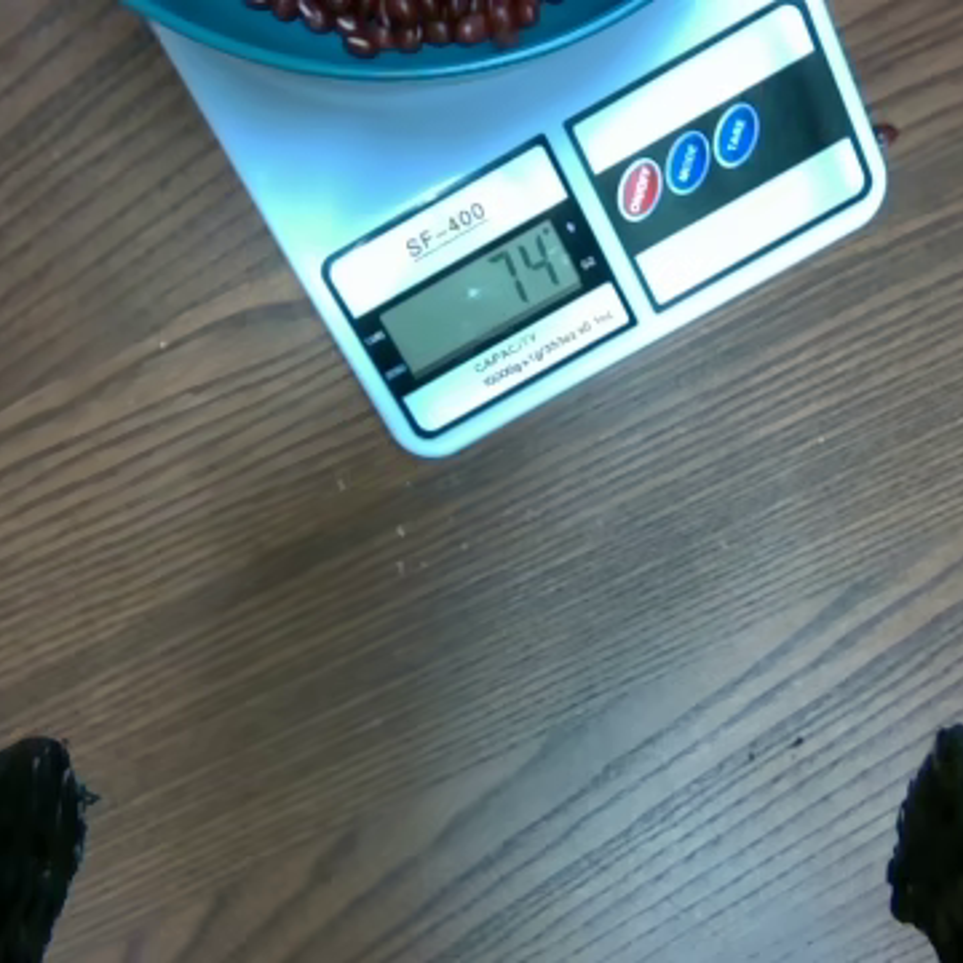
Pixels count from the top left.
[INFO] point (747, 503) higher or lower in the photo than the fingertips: higher
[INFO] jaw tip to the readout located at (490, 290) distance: 6 inches
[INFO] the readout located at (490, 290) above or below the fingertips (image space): above
